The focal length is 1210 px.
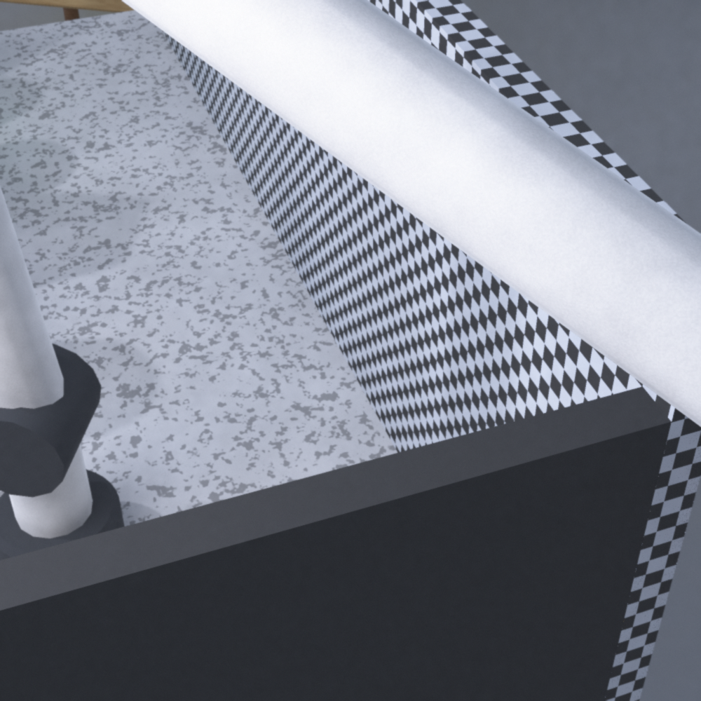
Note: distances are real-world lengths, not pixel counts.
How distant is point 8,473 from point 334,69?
364 millimetres

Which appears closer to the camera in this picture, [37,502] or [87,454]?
[37,502]

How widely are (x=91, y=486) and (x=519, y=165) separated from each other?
0.441m

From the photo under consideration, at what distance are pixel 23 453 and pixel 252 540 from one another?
0.860 feet

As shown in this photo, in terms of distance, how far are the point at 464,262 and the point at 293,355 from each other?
0.278 m

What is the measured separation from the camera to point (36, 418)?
0.612 m

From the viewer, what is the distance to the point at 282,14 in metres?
0.348

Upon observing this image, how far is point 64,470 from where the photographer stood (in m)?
0.623

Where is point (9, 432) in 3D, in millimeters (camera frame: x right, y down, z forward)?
(-172, 42, 609)

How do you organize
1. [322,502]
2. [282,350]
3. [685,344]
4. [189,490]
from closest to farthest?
1. [685,344]
2. [322,502]
3. [189,490]
4. [282,350]

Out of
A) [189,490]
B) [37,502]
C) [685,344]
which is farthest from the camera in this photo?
[189,490]

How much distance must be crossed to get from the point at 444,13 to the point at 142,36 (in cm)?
72.1

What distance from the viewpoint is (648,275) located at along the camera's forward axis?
32.5 cm

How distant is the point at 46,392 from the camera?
0.616m

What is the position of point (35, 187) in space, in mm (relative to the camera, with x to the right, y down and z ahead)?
(-263, -136, 1009)

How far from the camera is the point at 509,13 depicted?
2.788 metres

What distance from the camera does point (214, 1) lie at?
35.4cm

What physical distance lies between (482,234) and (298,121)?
6.7 centimetres

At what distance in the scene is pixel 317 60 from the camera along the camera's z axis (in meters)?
0.346

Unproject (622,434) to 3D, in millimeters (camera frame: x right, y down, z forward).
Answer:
(97, 30, 430)

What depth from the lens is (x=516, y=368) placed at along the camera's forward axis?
0.559 meters

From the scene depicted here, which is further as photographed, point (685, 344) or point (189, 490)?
point (189, 490)

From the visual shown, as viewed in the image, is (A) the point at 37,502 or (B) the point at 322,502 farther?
(A) the point at 37,502
